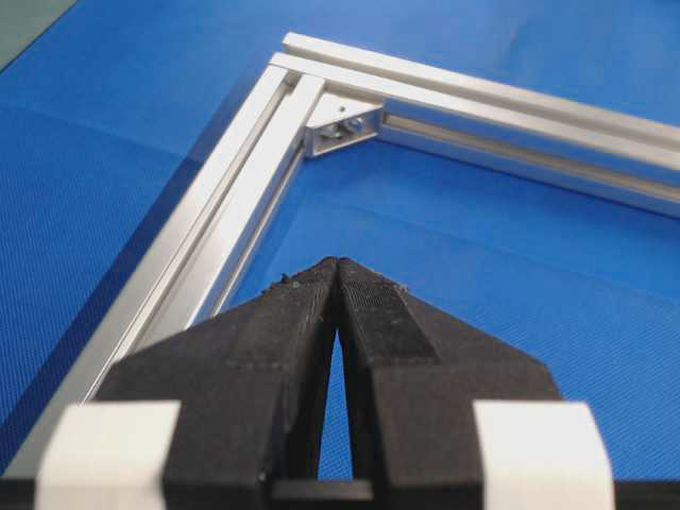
### The spot at pixel (230, 21) — depth? (Unit: centimeters)
Approximately 36.1 cm

### The spot at pixel (79, 160) — depth? (Unit: centimeters)
Approximately 28.3 cm

### The spot at pixel (267, 189) — depth? (Unit: centimeters)
Approximately 25.0 cm

### The spot at pixel (338, 27) — depth? (Unit: centimeters)
Approximately 36.5 cm

### The spot at pixel (342, 248) — depth? (Unit: centimeters)
Approximately 26.2 cm

